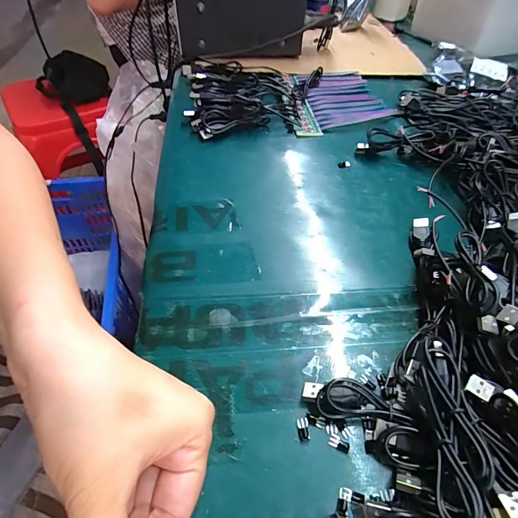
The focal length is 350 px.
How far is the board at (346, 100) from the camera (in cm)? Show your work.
Edge pixels: (293, 127), (394, 112)
Physical size ~ 13.5 cm
Apparent size = sqrt((394 - 293)**2 + (127 - 112)**2) = 102 px
Distance from the camera = focal length * physical size / apparent size = 350 * 13.5 / 102 = 46.3 cm
